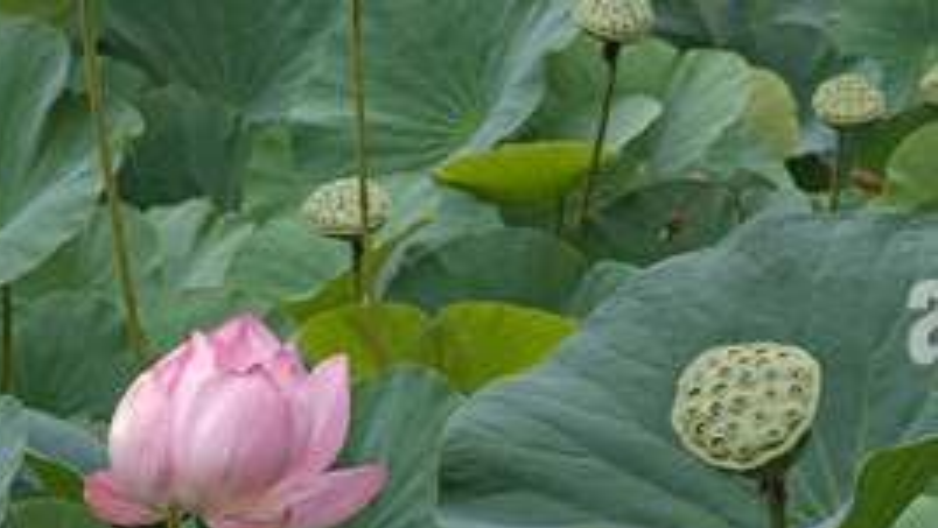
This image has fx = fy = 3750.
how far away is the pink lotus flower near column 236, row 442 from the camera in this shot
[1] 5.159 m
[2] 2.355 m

2

